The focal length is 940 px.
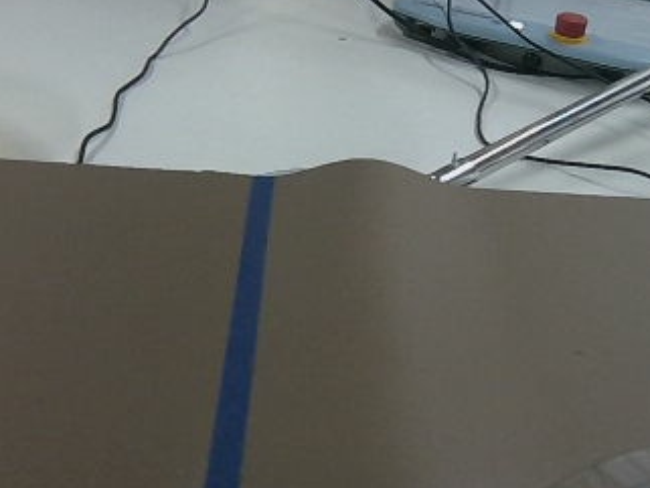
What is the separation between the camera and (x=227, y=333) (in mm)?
335

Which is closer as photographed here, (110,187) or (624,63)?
(110,187)

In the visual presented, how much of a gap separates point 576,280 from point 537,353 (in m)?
0.053

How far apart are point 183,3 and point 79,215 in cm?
55.6

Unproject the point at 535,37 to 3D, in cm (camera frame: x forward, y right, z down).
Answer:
(80.2, 18.3, -18.0)

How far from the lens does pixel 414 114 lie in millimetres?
735

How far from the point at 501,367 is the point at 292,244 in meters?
0.103

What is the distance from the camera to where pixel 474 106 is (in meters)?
0.755

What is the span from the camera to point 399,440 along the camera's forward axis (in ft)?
0.971

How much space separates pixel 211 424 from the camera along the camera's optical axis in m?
0.298

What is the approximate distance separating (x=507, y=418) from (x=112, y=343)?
0.135 meters

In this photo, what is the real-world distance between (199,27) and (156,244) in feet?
1.702

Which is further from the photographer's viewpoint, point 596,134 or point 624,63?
point 624,63

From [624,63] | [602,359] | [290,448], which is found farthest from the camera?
[624,63]

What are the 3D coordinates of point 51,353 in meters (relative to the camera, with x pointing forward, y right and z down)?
(0.322, -0.089, 0.036)

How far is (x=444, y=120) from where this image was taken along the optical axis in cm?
73.1

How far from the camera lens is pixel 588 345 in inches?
13.35

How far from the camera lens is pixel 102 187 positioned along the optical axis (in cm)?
41.3

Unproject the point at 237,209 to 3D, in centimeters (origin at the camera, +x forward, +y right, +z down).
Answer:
(40.3, -3.6, -1.5)

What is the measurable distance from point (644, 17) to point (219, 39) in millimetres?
408

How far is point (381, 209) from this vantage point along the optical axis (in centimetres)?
40.8

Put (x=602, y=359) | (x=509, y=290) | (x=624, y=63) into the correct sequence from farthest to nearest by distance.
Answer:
(x=624, y=63) → (x=509, y=290) → (x=602, y=359)

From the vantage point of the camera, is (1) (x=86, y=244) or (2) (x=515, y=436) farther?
(1) (x=86, y=244)
